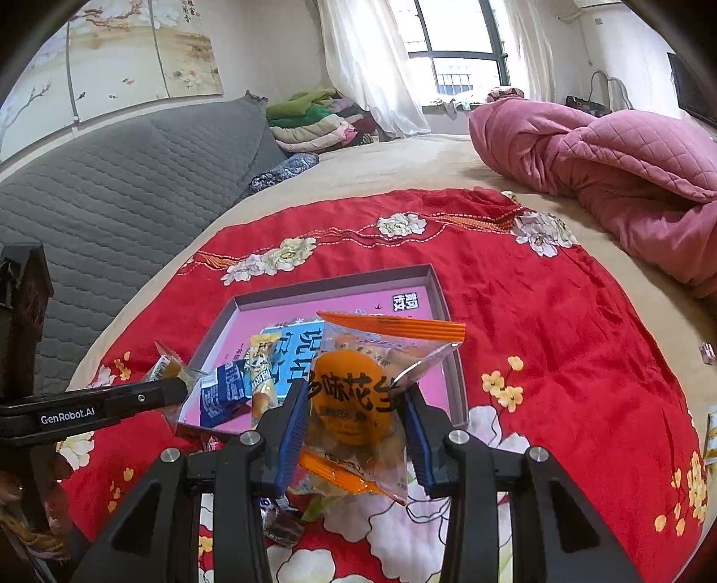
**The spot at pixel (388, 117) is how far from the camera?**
80.4 inches or so.

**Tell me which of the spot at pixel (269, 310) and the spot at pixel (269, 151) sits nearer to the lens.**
The spot at pixel (269, 310) sits closer.

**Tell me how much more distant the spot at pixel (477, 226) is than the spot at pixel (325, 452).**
About 12.7 inches.

